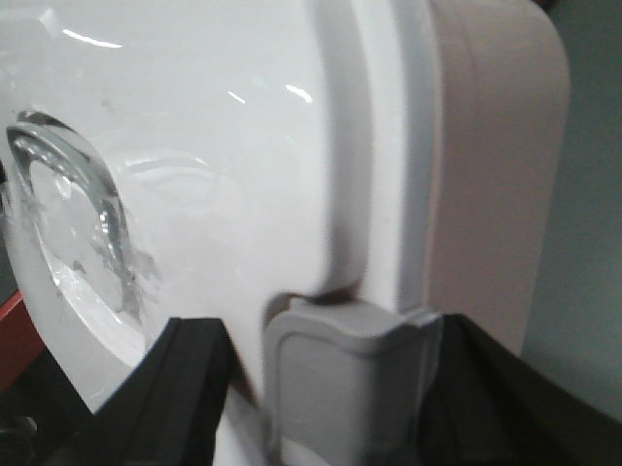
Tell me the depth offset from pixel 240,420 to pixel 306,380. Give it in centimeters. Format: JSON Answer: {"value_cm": -2.9}
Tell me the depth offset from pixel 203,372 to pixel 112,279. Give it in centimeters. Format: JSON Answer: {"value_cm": 7.4}
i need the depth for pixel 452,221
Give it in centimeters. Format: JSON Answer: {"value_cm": 9.0}
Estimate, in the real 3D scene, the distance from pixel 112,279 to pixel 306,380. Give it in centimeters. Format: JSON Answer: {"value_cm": 9.9}
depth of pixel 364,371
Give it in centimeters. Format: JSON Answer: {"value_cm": 8.0}
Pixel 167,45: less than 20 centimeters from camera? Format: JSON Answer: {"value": true}
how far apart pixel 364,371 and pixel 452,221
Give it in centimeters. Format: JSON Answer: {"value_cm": 3.2}
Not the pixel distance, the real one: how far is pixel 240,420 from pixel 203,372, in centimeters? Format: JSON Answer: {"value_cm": 3.7}
